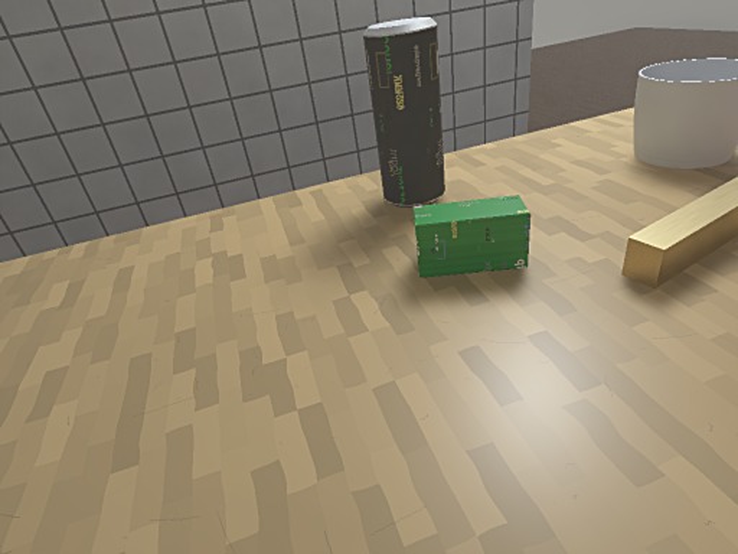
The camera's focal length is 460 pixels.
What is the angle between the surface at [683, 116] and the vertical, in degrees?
approx. 3 deg

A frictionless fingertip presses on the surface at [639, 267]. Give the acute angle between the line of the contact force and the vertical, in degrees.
approx. 90 deg

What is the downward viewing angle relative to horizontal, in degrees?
approx. 32 deg

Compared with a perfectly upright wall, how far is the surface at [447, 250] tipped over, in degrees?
approx. 0 deg

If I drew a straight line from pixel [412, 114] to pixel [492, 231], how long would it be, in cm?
approx. 12 cm

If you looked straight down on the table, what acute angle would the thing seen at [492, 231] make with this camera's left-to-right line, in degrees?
approx. 2 deg

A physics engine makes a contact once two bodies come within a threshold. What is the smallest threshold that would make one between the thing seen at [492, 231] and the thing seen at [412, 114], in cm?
approx. 7 cm

